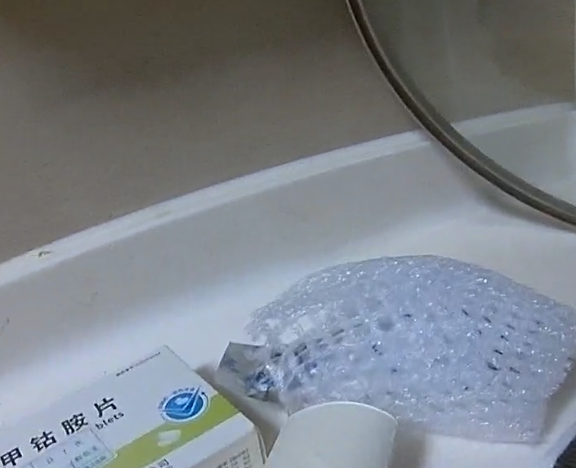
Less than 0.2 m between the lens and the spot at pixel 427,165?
nope

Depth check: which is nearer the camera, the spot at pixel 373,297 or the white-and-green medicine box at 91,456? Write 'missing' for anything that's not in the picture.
white-and-green medicine box at 91,456

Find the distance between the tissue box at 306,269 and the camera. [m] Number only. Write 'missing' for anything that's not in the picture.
missing

